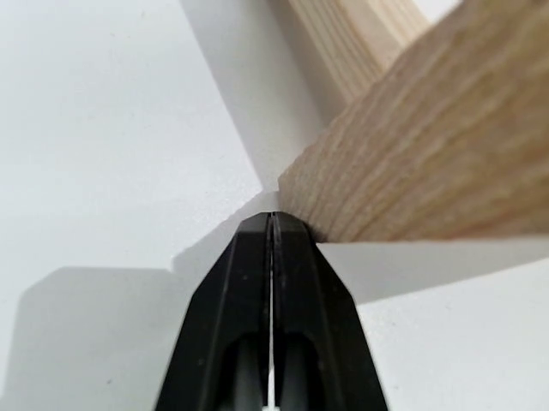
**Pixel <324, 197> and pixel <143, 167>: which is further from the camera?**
pixel <143, 167>

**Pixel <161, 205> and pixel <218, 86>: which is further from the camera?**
pixel <218, 86>

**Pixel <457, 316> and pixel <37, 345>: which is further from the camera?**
pixel <457, 316>

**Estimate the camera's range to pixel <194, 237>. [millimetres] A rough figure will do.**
approximately 99 mm

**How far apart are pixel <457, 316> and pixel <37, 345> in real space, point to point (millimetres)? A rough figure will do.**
approximately 154 mm

